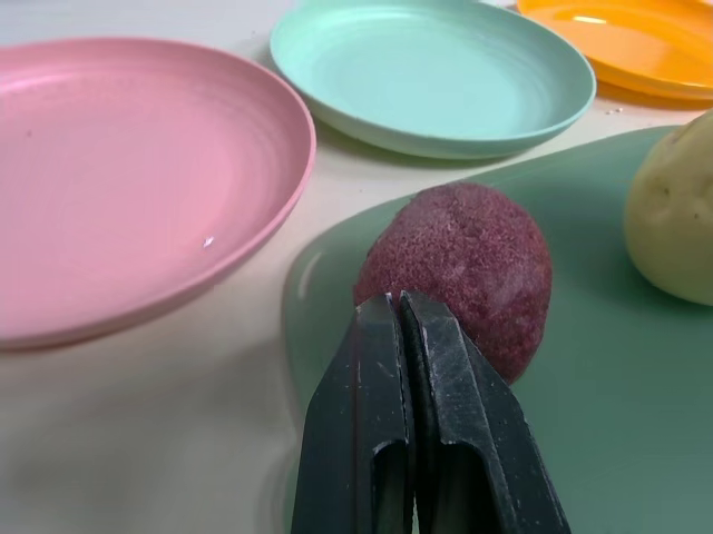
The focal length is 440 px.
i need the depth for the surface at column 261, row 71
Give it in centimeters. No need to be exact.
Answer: Seen from the camera, the surface at column 261, row 71 lies at a depth of 23 cm.
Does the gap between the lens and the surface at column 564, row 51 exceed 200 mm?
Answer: Yep
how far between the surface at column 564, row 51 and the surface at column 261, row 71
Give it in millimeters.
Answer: A string stretched from the surface at column 564, row 51 to the surface at column 261, row 71 would measure 197 mm.
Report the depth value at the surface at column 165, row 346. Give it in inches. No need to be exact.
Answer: The camera sees the surface at column 165, row 346 at a depth of 6 in.
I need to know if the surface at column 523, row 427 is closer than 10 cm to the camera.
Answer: Yep
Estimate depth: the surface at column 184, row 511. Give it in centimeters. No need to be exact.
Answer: The estimated depth of the surface at column 184, row 511 from the camera is 11 cm.
